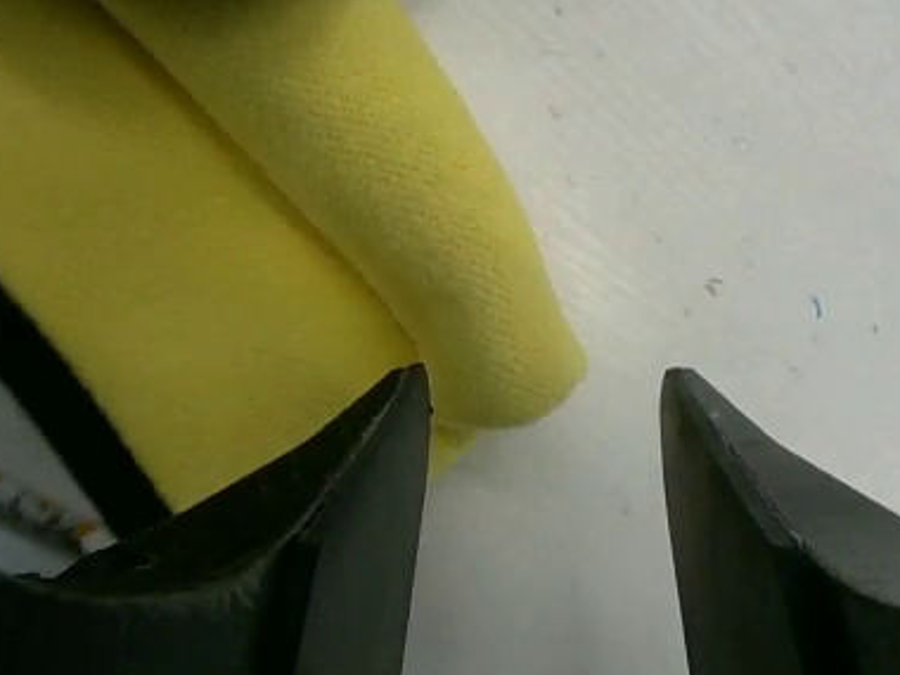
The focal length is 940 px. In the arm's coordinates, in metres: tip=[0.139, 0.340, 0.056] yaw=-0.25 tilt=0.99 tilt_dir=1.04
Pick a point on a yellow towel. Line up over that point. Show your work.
Yellow towel: pixel (133, 245)
Spot straight below the gripper: (478, 382)
Gap right in the image ~ -0.062 m
Gap up in the image ~ 0.025 m
Image right, in the arm's axes = (cos(yaw), sin(yaw)) = (cos(-0.25), sin(-0.25)) = (0.969, -0.247)
Image up, in the arm's axes = (-sin(yaw), cos(yaw)) = (0.247, 0.969)
Move = gap right * image right + gap up * image up = -0.062 * (0.969, -0.247) + 0.025 * (0.247, 0.969) = (-0.054, 0.040) m
New position = tip + move = (0.139, 0.340) + (-0.054, 0.040) = (0.085, 0.380) m
Distance to move = sqrt((-0.054)**2 + 0.040**2) = 0.067 m
Already lined up (within 0.02 m)? 0.067 >= 0.02, so no
